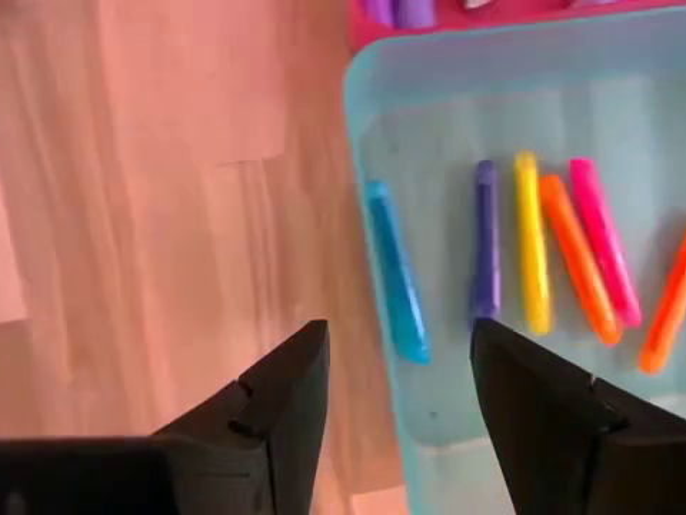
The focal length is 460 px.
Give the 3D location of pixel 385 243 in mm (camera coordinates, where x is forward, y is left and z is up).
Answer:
(216, -20, 6)

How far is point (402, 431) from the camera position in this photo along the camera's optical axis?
0.226 meters

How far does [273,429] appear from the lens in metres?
0.062

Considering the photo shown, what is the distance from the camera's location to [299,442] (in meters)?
0.077

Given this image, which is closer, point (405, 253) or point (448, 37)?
point (448, 37)

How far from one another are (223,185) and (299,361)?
5.94 inches

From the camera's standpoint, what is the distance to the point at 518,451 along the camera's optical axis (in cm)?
8.0

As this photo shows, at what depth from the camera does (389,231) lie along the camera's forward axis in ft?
0.708

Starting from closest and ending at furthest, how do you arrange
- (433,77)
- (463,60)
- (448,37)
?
(448,37), (463,60), (433,77)

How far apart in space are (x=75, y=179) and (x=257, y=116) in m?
0.087

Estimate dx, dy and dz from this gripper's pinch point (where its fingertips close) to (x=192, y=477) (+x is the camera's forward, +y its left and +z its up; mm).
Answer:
(-69, 28, -1)

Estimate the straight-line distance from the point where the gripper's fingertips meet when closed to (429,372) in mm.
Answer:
126

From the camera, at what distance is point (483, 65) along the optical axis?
0.641 feet

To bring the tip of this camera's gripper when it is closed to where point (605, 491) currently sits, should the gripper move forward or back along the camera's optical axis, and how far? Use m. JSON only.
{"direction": "back", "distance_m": 0.052}

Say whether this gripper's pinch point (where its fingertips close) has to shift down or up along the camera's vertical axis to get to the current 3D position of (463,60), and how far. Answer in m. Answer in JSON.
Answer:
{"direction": "up", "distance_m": 0.097}

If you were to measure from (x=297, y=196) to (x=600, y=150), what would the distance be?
15.1 centimetres

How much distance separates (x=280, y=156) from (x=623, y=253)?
6.95 inches

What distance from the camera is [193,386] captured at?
0.220m

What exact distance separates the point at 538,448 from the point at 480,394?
25mm

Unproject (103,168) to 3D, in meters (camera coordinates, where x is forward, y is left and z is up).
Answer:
(0.213, 0.108, 0.040)

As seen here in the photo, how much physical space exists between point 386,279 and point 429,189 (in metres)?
0.048

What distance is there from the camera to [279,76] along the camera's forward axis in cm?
21.5

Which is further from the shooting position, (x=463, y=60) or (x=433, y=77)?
(x=433, y=77)

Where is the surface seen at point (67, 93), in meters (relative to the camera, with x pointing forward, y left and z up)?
(0.210, 0.122, 0.073)

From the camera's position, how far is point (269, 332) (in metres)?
0.221

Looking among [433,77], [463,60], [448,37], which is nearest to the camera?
[448,37]

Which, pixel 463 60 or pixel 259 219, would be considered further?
pixel 259 219
